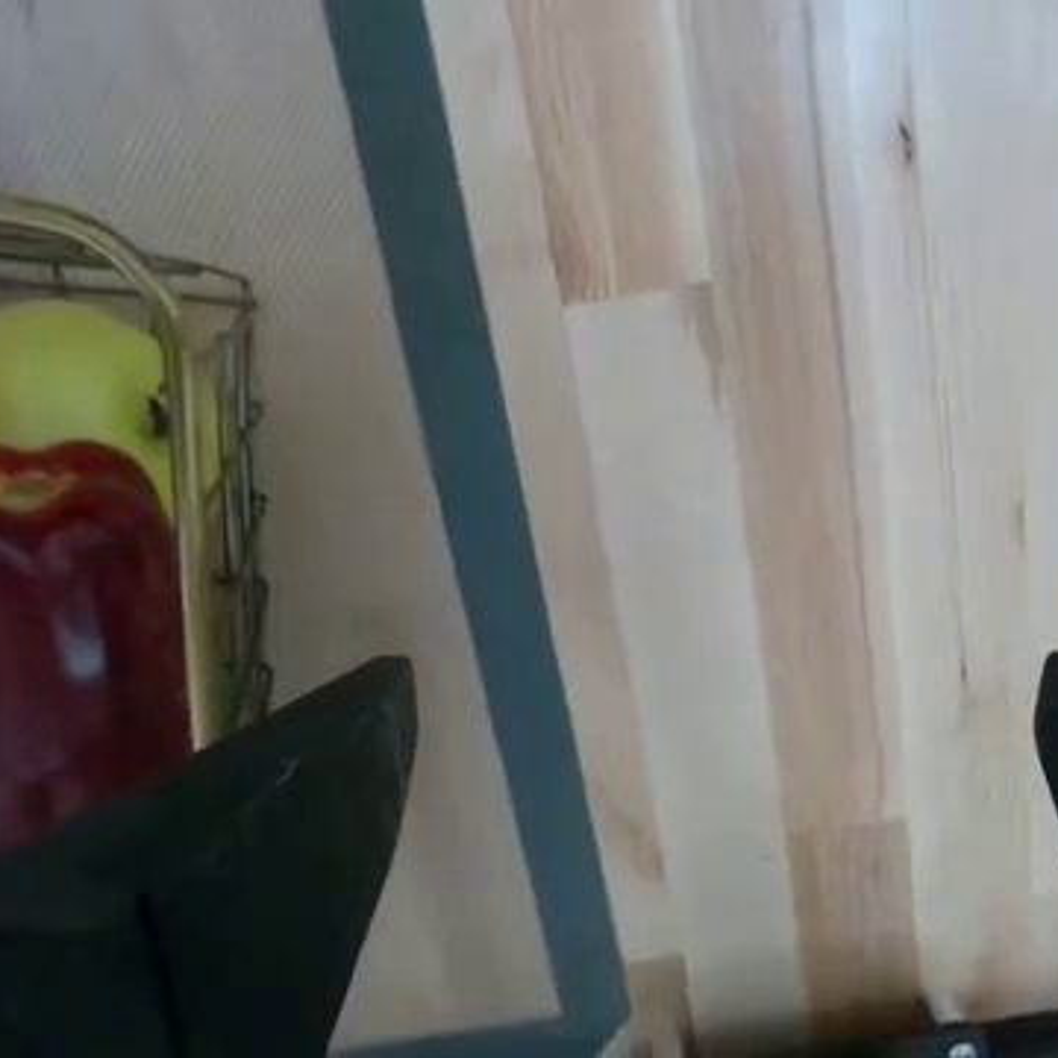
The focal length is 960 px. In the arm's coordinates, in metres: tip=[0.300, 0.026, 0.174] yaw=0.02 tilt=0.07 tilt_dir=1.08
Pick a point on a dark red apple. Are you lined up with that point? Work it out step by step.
Dark red apple: pixel (19, 718)
Where the gripper would land: (653, 416)
Gap right in the picture: about -0.122 m
Gap up in the picture: about -0.034 m
Picture right, in the arm's axes = (cos(yaw), sin(yaw)) = (cos(0.02), sin(0.02)) = (1.000, 0.020)
Picture up, in the arm's axes = (-sin(yaw), cos(yaw)) = (-0.020, 1.000)
Move = gap right * picture right + gap up * picture up = -0.122 * (1.000, 0.020) + (-0.034) * (-0.020, 1.000) = (-0.121, -0.036) m
Goal = tip + move = (0.300, 0.026) + (-0.121, -0.036) = (0.179, -0.010) m
Distance to move = sqrt((-0.121)^2 + (-0.036)^2) = 0.126 m
Lined up (within 0.02 m)? 0.126 >= 0.02, so no
